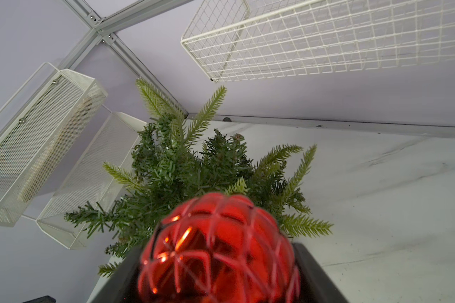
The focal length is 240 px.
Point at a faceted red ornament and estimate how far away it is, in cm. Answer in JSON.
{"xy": [218, 279], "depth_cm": 6.4}
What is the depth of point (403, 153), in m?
0.446
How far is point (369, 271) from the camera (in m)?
0.378
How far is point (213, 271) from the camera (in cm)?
6.4
